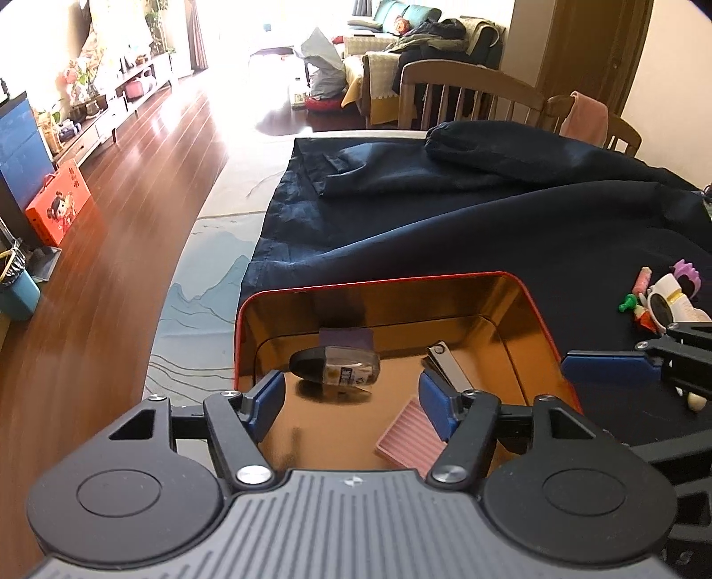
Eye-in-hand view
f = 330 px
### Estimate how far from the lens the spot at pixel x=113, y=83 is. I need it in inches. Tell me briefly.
Around 76.2 in.

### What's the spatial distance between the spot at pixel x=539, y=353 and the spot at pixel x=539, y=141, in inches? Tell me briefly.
About 14.5 in apart.

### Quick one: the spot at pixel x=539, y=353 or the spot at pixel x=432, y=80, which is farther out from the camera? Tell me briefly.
That would be the spot at pixel x=432, y=80.

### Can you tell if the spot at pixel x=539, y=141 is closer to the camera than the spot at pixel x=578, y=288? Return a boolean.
false

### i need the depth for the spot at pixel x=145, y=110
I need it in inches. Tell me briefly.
I'd estimate 100.4 in.

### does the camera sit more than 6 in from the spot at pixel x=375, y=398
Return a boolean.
true

